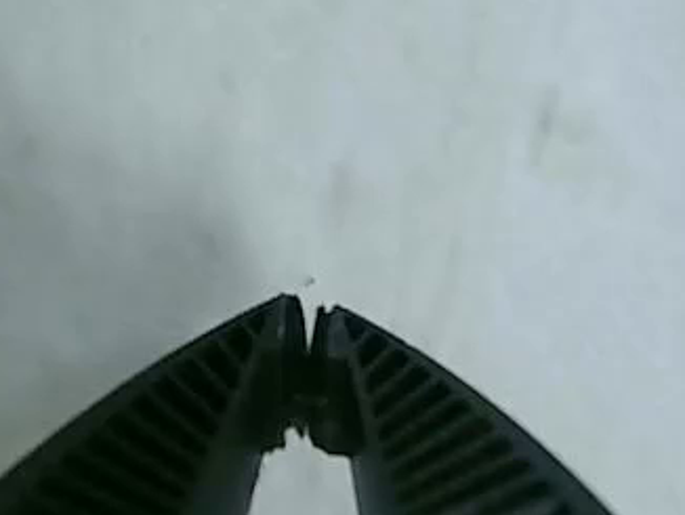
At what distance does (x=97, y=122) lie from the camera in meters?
0.131

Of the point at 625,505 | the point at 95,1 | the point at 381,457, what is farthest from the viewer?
the point at 625,505

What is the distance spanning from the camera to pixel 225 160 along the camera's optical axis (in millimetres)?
138

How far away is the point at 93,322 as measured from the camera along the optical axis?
134mm

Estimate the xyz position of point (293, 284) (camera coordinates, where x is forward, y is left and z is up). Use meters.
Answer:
(0.143, 0.007, -0.004)

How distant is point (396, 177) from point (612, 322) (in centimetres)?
4.7

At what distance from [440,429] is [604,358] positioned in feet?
0.228

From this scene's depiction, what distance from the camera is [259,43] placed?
138 mm

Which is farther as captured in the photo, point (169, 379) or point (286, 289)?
point (286, 289)

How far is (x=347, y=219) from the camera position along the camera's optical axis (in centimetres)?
14.5

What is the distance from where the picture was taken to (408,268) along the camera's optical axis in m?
0.149

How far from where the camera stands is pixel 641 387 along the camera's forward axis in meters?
0.166

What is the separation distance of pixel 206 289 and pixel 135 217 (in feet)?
0.048

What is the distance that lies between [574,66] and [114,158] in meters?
0.077

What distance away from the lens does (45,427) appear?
0.133 m

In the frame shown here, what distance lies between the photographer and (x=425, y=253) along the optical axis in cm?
15.0

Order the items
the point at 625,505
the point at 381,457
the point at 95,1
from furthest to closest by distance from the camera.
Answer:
the point at 625,505
the point at 95,1
the point at 381,457

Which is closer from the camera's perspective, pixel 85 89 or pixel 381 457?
pixel 381 457

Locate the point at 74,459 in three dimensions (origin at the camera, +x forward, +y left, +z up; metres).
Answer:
(0.096, 0.026, -0.020)

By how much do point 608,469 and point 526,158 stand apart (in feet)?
0.180

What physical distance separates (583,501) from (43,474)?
5.1cm

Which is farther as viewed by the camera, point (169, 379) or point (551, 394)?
point (551, 394)

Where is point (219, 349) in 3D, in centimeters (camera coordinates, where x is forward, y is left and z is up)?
(11.5, 1.5, -1.1)
